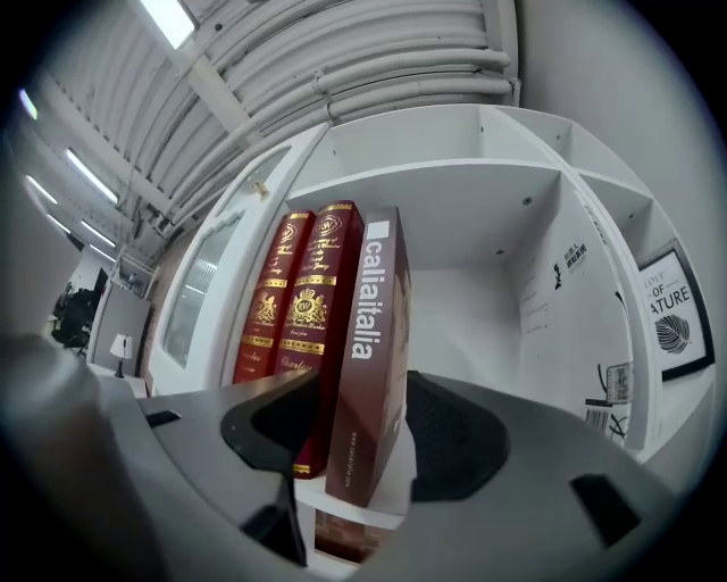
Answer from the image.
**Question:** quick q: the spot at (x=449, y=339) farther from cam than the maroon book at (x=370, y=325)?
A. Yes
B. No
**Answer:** A.

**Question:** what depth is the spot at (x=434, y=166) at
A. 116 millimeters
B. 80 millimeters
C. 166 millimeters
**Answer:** C.

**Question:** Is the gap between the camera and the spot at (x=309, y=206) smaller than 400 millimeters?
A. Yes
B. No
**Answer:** A.

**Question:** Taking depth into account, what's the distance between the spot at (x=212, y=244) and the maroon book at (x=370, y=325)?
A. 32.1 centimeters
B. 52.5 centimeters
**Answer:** A.

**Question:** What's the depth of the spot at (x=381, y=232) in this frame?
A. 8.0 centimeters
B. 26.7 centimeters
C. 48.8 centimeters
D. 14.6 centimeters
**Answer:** D.

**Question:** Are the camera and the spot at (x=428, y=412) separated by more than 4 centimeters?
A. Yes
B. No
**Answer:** A.

